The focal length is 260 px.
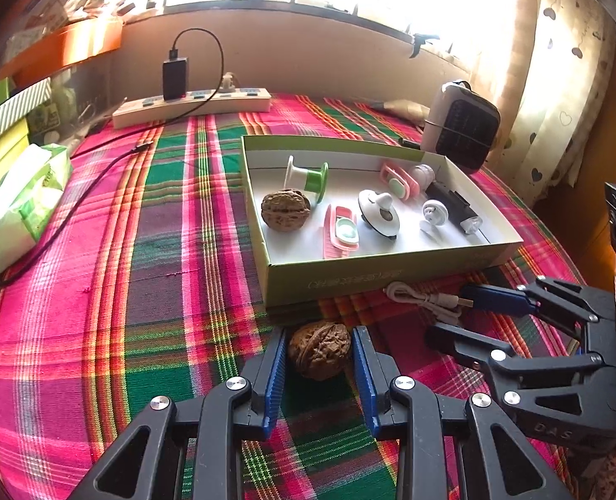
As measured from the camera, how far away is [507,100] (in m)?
0.351

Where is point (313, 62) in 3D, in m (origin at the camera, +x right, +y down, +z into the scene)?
(0.006, -0.414, 0.459)

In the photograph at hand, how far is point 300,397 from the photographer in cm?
10.7

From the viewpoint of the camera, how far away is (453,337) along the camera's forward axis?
0.392 ft

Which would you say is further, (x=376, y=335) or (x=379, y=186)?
(x=379, y=186)

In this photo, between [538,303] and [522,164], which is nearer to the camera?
[538,303]

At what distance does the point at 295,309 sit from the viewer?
0.138 meters

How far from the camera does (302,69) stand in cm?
46.5

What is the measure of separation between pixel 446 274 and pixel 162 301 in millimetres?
191

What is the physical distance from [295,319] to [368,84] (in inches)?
23.38

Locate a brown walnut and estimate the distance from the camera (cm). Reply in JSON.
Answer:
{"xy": [320, 350], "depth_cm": 10.1}

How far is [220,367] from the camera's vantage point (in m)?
0.110

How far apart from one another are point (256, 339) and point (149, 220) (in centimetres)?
12.2

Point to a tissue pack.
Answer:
(22, 197)

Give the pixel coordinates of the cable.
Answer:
(418,298)

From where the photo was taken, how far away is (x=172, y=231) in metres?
0.163

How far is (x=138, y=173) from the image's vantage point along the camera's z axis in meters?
0.202

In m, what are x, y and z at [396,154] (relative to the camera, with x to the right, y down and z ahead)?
(0.093, -0.105, 0.252)

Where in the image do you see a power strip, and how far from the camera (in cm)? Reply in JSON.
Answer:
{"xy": [193, 103], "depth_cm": 30.8}

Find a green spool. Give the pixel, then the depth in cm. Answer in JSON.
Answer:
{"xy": [310, 179], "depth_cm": 18.7}

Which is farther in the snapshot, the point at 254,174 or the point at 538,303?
the point at 254,174

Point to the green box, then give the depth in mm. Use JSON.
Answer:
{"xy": [385, 277], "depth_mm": 146}

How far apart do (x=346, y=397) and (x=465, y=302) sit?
0.109 meters
